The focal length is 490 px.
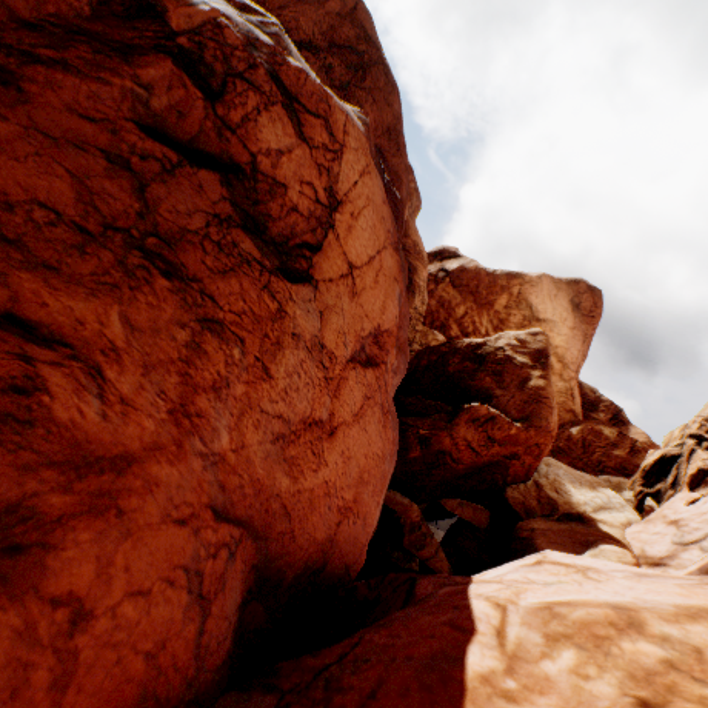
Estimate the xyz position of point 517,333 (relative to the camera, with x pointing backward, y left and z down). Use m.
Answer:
(-32.56, -10.63, -1.20)

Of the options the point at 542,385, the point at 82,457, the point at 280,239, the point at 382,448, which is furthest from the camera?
the point at 542,385

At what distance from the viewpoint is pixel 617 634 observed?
6.65m

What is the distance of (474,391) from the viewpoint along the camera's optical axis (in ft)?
102

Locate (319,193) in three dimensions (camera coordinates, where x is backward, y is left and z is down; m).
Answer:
(-12.92, 0.88, -3.98)

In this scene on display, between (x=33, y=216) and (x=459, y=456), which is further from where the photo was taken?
(x=459, y=456)

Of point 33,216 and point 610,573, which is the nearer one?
point 33,216

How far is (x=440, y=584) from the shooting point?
965 cm

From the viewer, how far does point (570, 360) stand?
46012mm

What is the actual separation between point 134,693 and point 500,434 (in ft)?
81.8

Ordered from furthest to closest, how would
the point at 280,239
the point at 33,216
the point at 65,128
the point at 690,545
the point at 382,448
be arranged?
the point at 690,545 → the point at 382,448 → the point at 280,239 → the point at 65,128 → the point at 33,216

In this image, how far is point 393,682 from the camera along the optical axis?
666cm

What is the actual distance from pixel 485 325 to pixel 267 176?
37.0 m

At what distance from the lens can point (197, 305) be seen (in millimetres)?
8211

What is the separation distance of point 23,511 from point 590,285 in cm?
5497

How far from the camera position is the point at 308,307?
37.5ft

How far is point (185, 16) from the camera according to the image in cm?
1183

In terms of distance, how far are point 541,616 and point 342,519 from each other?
5985 mm

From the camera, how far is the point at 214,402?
7891 mm

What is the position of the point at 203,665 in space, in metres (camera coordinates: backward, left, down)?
(-6.90, 2.26, 4.70)

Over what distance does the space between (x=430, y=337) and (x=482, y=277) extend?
880 cm

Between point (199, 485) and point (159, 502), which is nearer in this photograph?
point (159, 502)

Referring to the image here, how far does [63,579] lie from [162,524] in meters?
1.34
